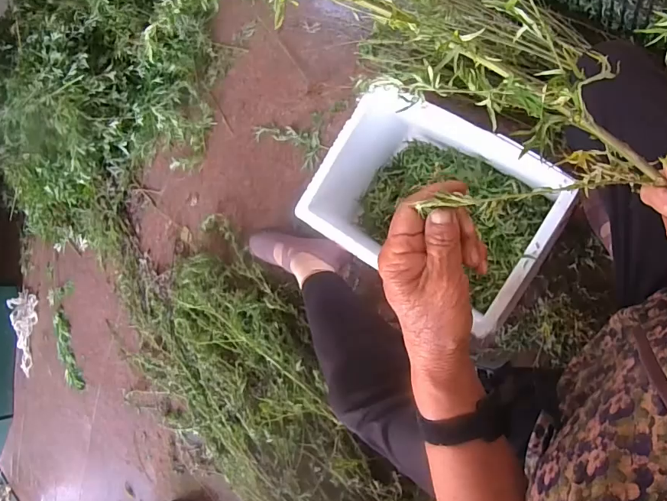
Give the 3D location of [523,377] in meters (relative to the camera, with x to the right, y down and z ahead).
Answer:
(0.205, 0.135, 0.465)

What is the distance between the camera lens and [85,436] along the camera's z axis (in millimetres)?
1426

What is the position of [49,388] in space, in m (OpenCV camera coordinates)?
(-1.157, 0.491, 1.565)

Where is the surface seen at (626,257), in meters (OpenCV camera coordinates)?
(0.330, -0.001, 0.459)

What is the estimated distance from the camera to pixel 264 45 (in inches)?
48.07

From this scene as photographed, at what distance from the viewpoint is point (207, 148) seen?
127.3 centimetres

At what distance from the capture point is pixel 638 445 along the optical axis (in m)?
0.209

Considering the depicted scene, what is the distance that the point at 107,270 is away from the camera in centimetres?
143.1

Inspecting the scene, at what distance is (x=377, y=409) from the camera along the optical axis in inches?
22.58

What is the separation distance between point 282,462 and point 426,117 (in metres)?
0.784

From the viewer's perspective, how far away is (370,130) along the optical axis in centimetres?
85.6

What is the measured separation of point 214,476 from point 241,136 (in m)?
0.906

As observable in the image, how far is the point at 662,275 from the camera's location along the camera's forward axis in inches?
16.62

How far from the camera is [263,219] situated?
3.743 feet
